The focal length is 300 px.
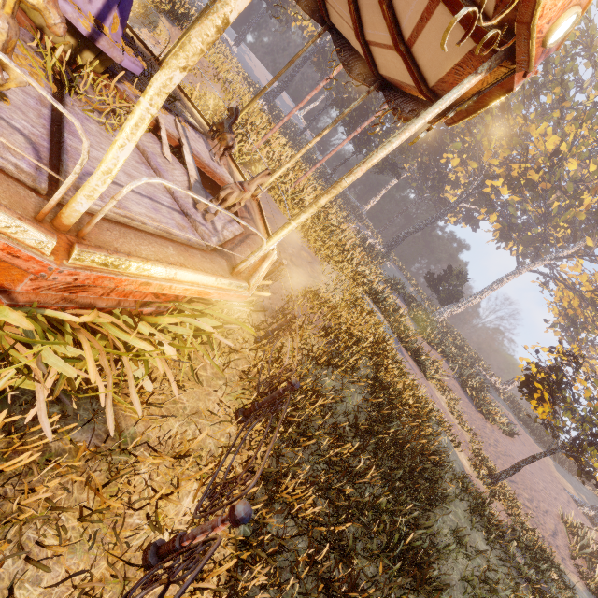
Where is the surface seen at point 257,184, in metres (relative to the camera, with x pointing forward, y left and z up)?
(4.36, 0.61, 1.67)

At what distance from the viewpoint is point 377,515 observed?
5141 mm

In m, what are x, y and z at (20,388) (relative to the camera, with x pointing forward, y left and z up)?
(2.79, 2.60, -0.83)

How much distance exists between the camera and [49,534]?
2.39 m

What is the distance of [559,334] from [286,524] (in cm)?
4412

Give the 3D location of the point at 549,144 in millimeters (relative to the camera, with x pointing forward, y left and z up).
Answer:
(27656, -23205, 14303)

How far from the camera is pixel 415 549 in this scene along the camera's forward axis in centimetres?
458

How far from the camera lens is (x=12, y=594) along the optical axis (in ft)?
6.33

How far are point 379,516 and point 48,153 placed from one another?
641cm

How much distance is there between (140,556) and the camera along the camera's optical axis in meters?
2.79

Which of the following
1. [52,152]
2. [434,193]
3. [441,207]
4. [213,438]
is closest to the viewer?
[52,152]

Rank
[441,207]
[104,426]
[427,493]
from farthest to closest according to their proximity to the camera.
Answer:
1. [441,207]
2. [427,493]
3. [104,426]

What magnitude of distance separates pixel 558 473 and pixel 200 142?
110 feet

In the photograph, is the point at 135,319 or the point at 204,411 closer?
the point at 135,319

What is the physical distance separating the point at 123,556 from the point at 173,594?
615 mm

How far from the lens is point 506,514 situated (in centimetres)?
1021

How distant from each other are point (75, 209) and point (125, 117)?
2926mm

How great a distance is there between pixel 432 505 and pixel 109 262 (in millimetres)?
7226

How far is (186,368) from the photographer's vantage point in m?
4.62

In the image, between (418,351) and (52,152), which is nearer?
(52,152)

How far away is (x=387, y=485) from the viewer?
557cm

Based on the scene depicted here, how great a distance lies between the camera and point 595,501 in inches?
1001

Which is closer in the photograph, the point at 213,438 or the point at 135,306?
the point at 135,306
